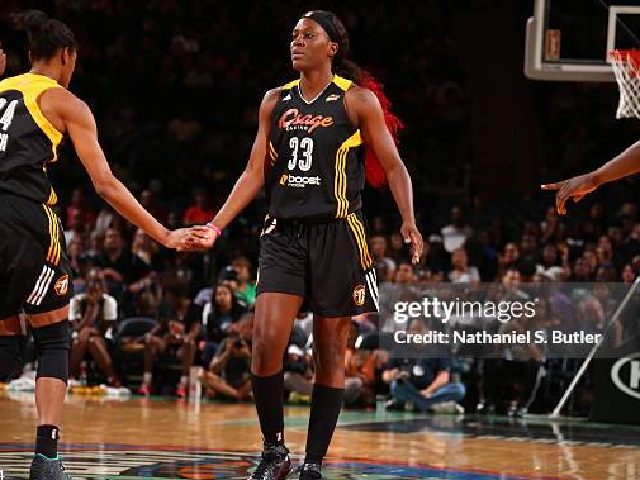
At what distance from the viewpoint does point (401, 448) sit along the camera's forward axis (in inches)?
377

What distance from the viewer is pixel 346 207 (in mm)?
6407

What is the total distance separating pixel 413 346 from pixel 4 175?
8.33 m

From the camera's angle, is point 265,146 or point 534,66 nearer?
point 265,146

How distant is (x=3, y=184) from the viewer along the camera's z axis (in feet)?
19.0

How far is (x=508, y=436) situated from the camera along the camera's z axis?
11.1 metres

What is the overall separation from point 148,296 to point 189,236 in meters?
9.13

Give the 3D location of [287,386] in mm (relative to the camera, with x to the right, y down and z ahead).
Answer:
(-370, 1652, 14036)

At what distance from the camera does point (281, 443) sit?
6359 millimetres

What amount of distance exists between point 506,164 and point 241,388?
8.52 metres

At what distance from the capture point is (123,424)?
1065 centimetres

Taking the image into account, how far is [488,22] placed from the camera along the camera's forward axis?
22.5 metres

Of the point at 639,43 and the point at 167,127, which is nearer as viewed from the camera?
the point at 639,43

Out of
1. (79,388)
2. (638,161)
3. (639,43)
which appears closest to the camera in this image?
(638,161)

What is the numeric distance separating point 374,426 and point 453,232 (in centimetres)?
571

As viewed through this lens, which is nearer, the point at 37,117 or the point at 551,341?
the point at 37,117

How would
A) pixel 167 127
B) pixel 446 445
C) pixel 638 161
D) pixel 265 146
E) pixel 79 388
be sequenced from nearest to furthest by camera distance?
pixel 638 161, pixel 265 146, pixel 446 445, pixel 79 388, pixel 167 127

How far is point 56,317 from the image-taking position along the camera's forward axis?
591 centimetres

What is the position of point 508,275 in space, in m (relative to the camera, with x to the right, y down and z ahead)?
(2.10, 0.40, 13.93)

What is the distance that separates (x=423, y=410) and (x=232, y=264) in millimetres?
3227

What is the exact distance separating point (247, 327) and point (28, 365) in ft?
9.77

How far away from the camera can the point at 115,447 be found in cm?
868

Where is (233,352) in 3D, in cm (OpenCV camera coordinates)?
(-97, 127, 1408)
